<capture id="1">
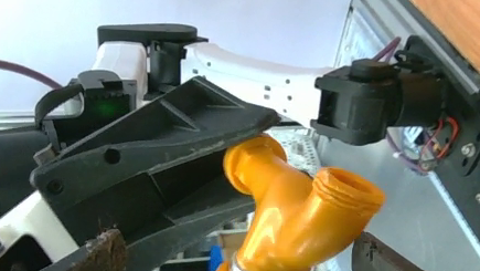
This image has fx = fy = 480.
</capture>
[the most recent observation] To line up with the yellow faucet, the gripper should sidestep right.
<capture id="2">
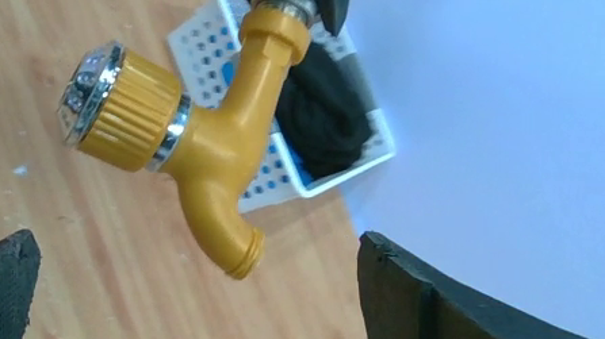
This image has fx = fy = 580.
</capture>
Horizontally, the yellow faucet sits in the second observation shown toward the left.
